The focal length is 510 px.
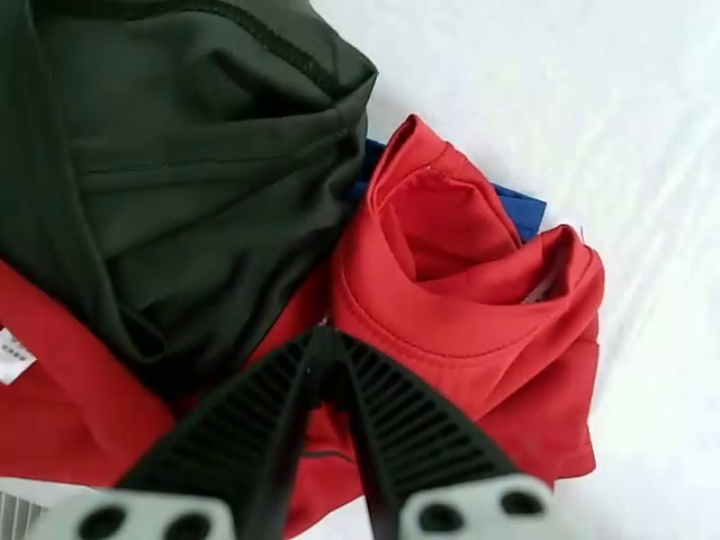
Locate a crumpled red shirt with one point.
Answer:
(471, 303)

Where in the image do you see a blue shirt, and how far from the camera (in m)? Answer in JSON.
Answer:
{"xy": [522, 212], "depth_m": 0.199}

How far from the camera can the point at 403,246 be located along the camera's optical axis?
0.18 m

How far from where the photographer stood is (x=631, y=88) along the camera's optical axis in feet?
0.63

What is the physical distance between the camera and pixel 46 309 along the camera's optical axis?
0.17 m

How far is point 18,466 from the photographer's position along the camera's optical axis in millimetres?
198

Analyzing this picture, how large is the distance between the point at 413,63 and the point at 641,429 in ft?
0.60

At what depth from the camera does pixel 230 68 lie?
154 mm

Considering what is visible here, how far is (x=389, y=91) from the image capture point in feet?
0.68

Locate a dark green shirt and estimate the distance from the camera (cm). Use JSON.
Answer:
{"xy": [190, 147], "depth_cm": 15.9}

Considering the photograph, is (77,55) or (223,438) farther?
(77,55)

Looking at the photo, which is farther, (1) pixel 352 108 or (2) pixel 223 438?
(1) pixel 352 108

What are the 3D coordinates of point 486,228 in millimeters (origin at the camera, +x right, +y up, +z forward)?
(45, 15, 182)

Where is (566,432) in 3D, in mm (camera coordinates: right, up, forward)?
(78, -61, 192)

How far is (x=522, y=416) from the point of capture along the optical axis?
0.19 meters

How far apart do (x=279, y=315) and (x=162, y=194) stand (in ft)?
0.19

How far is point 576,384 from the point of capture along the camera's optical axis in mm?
191

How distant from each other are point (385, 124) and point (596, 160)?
0.278 feet

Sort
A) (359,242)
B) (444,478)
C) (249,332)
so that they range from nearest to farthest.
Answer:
(444,478) < (359,242) < (249,332)

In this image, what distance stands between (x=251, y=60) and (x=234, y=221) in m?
0.05
